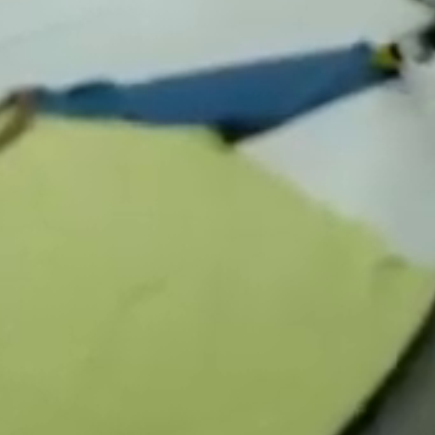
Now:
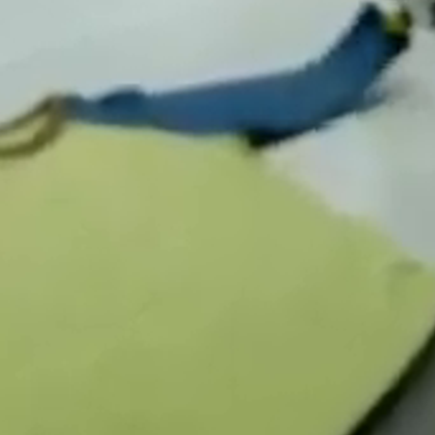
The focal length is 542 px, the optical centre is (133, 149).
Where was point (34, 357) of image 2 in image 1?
[7, 367]
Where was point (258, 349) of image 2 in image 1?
[237, 354]
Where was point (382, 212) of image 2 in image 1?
[363, 205]
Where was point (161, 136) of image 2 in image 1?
[133, 128]
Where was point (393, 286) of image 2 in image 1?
[375, 283]
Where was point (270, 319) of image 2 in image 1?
[250, 321]
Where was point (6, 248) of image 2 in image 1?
out of view
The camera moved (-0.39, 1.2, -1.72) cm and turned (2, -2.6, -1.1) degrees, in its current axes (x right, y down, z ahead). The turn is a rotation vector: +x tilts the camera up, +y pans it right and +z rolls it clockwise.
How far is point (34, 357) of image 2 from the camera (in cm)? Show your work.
In image 1: (7, 367)
Lens distortion: too large to triangulate
Depth ~ 33.8 cm
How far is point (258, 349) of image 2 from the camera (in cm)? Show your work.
In image 1: (237, 354)
Lens distortion: too large to triangulate
Depth ~ 33.9 cm
